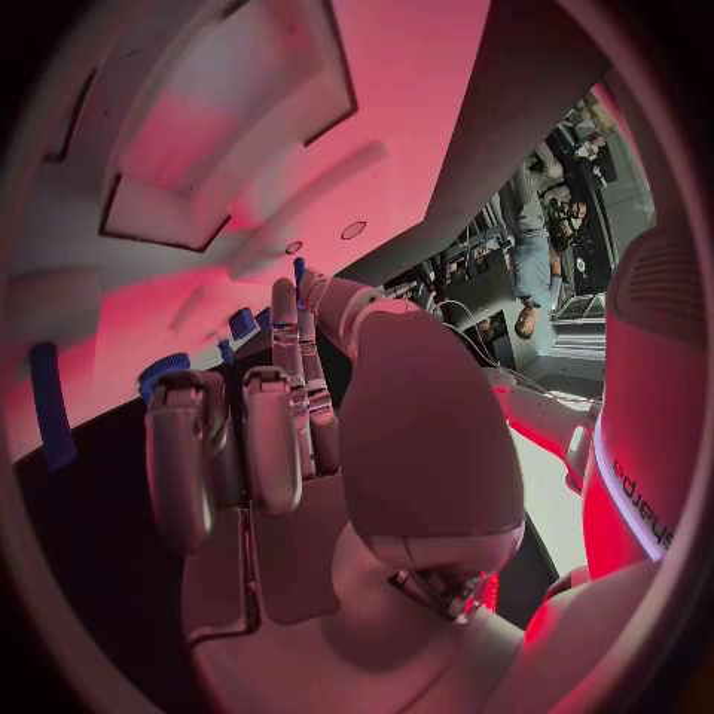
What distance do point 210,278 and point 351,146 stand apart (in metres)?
0.10

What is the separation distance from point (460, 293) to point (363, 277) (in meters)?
1.20

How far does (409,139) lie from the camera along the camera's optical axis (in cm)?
8.3

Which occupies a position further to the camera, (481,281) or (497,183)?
(481,281)

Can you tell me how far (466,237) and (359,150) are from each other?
4.616 feet

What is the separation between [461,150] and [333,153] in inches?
4.60

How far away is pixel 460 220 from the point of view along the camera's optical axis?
32.0 cm

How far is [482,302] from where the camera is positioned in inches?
48.38

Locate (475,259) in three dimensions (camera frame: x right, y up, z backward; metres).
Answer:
(0.889, 0.554, -1.211)

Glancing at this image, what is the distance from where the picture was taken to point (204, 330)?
16.2cm

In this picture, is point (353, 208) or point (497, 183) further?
point (497, 183)

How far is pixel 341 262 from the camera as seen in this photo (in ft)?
0.71

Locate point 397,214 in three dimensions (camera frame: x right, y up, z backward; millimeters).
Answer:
(46, 112, -177)

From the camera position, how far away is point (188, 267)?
83 millimetres

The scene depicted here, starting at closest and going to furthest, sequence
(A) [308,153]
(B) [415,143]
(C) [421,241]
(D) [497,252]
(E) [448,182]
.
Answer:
(A) [308,153] < (B) [415,143] < (E) [448,182] < (C) [421,241] < (D) [497,252]

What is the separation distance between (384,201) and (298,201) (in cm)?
7.2

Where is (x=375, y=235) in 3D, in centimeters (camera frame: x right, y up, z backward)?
(2.6, 10.2, -19.7)

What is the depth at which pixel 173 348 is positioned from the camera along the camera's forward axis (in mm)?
149

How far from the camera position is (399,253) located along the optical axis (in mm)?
346

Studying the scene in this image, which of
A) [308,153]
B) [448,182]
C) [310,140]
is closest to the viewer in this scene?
[310,140]

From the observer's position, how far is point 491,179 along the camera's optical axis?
180mm

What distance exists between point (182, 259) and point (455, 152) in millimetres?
193

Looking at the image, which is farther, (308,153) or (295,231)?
(295,231)
